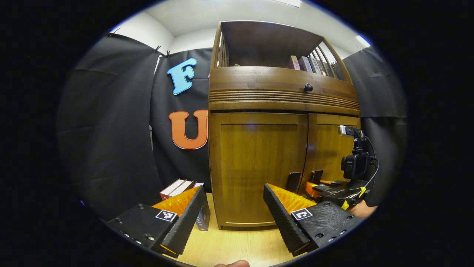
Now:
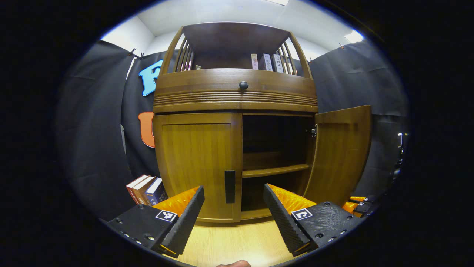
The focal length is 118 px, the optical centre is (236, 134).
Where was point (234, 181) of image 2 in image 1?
[297, 184]
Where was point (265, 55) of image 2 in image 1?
[303, 58]
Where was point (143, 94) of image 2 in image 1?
[174, 93]
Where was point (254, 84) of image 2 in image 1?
[314, 87]
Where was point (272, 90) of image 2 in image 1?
[328, 93]
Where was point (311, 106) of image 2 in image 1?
[356, 110]
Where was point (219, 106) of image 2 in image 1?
[287, 107]
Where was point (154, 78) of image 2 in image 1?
[186, 77]
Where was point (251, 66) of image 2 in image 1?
[294, 68]
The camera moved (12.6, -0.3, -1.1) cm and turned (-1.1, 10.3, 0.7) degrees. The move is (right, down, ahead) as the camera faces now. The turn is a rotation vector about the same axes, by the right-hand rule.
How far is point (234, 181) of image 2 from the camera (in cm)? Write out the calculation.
Match in image 1: (297, 184)
Lens distortion: too large to triangulate
Estimated depth ≈ 33.7 cm
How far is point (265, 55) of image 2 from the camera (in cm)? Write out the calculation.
Match in image 1: (303, 58)
Lens distortion: too large to triangulate
Estimated depth ≈ 53.6 cm
